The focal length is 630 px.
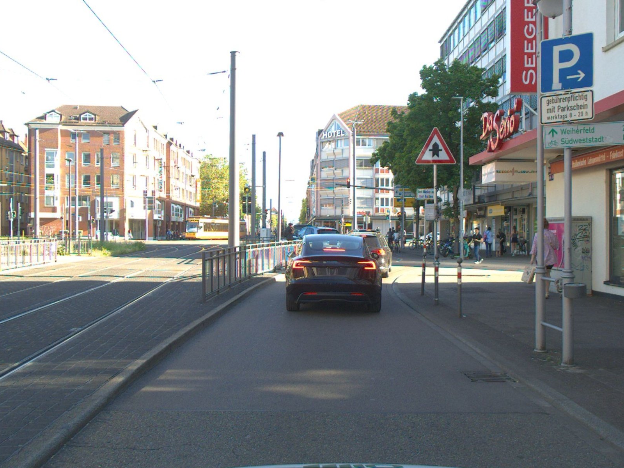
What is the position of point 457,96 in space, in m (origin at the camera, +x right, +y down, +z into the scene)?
(9.23, -8.32, 39.79)

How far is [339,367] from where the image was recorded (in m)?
7.16

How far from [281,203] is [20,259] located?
922 centimetres

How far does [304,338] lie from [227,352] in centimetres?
142

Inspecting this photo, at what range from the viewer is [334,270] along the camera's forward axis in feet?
37.2

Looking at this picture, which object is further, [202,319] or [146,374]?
[202,319]

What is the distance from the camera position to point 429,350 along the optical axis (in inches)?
320

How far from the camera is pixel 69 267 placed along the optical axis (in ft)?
77.2

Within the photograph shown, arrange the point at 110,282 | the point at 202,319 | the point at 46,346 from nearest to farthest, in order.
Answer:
the point at 46,346 → the point at 202,319 → the point at 110,282

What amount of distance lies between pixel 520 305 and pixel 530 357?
5.17 m

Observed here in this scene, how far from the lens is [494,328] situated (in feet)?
32.0

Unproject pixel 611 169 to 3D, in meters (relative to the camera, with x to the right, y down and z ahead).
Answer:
(6.51, -1.34, 13.59)

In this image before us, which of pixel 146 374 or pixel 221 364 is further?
pixel 221 364

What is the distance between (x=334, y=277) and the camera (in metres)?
11.3

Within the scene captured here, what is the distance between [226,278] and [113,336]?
20.2 feet

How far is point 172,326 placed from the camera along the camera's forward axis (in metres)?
9.33

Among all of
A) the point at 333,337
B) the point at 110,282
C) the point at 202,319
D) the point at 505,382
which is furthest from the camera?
the point at 110,282

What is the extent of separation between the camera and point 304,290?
37.0 ft

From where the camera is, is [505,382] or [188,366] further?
[188,366]

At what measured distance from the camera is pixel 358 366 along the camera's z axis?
24.0ft

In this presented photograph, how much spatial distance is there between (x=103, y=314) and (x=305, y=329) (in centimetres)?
366

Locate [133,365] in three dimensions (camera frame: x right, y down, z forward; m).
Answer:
(-1.90, 1.33, 6.73)

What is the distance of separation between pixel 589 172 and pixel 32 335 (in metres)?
12.1
